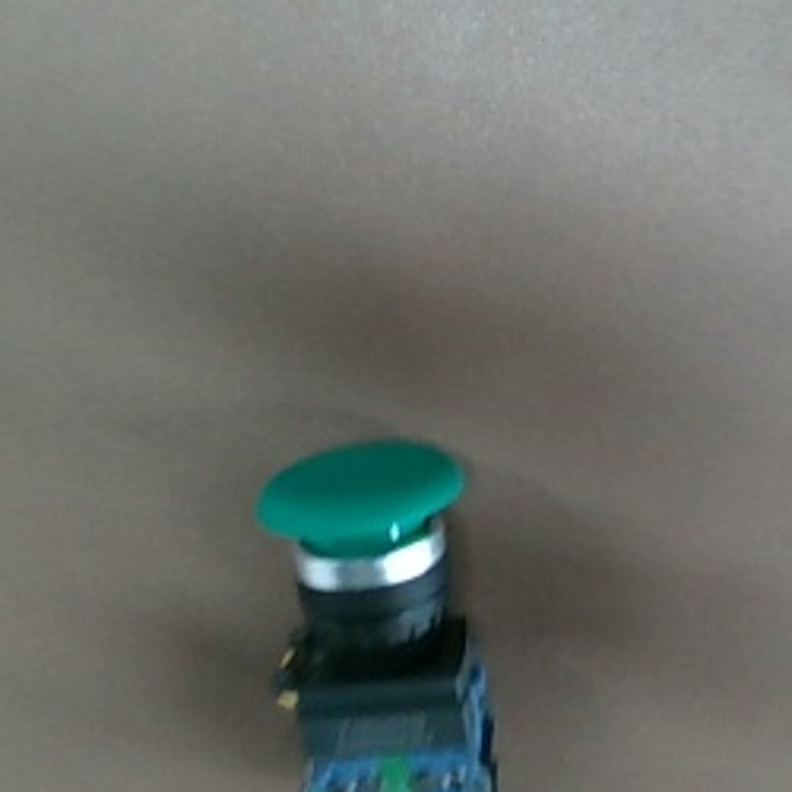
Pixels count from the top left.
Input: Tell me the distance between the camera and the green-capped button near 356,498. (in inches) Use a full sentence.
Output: In camera coordinates, the green-capped button near 356,498 has a depth of 8.8 in.
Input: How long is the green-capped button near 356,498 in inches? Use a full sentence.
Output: Along its longest axis, the green-capped button near 356,498 measures 1.5 in.
